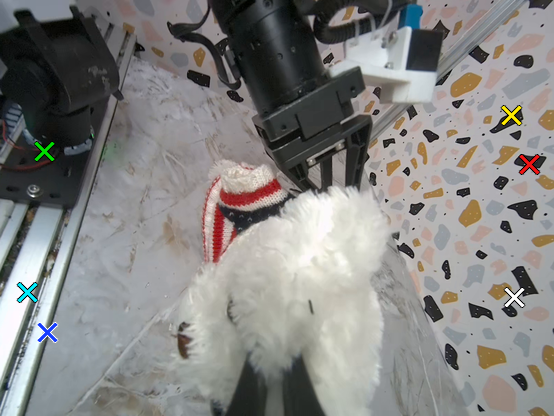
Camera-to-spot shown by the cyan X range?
roughly 0.229 m
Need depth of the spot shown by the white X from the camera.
roughly 0.499 m
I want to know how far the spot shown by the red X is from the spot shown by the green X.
roughly 0.862 m
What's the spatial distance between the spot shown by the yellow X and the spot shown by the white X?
roughly 0.379 m
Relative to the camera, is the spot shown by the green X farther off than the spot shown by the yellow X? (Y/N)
N
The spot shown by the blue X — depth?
roughly 0.224 m
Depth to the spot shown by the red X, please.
roughly 0.509 m
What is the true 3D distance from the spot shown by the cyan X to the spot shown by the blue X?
roughly 0.043 m
